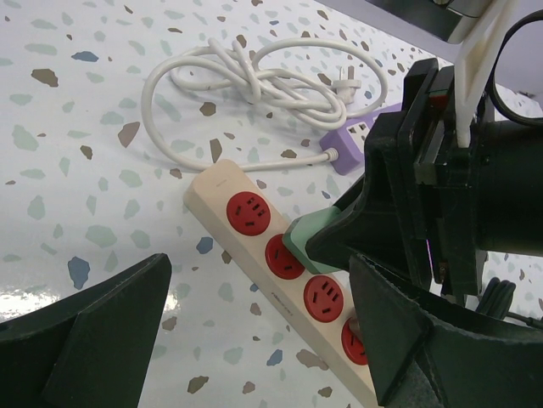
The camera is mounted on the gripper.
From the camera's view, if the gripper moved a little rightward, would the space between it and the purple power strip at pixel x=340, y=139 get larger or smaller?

smaller

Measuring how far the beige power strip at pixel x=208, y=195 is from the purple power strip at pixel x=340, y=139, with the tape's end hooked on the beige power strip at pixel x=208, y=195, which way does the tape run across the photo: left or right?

right

